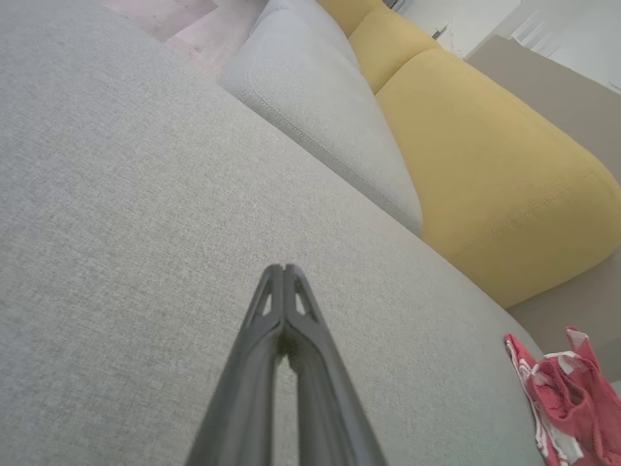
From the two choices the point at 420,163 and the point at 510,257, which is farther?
the point at 420,163

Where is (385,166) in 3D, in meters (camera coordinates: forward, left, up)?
(0.754, -0.170, 0.154)

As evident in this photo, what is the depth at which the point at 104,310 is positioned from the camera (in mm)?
148

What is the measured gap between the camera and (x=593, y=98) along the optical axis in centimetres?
105.1

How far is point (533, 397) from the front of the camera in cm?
42.1

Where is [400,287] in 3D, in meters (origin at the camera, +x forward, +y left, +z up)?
(0.359, -0.099, -0.060)

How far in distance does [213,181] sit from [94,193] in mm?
94

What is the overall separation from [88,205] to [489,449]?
0.393 metres

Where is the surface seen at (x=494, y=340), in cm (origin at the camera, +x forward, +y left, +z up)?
(46.2, -26.1, -15.4)

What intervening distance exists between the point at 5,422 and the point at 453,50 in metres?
2.244

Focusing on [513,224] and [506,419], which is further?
[513,224]

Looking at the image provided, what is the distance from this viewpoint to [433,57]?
1364mm

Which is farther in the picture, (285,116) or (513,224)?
(513,224)

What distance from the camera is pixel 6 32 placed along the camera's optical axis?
216 mm

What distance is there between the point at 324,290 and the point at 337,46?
1.635m

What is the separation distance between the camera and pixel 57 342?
128 mm

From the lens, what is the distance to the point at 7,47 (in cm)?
20.6

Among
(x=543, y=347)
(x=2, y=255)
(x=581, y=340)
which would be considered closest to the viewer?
(x=2, y=255)

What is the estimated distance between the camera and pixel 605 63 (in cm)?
138.0

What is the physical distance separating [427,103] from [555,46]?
104.6 cm

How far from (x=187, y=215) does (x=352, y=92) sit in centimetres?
89.8

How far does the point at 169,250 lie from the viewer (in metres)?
0.191

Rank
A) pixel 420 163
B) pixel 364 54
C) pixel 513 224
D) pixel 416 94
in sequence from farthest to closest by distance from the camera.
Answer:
1. pixel 364 54
2. pixel 416 94
3. pixel 420 163
4. pixel 513 224
